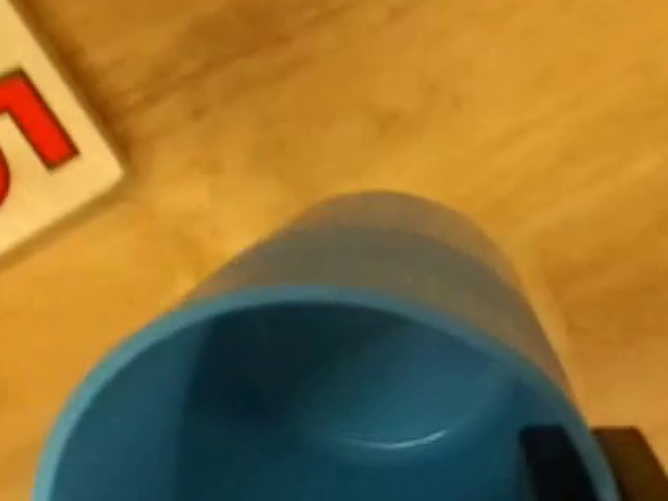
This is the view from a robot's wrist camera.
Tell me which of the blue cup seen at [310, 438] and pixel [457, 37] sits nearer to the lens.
the blue cup seen at [310, 438]
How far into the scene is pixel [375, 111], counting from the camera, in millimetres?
~270 mm
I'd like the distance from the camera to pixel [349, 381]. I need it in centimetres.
~22.1 cm
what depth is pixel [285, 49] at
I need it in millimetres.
~265 mm
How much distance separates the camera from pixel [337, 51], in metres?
~0.266 m
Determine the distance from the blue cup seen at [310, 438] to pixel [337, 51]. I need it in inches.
~3.6 in
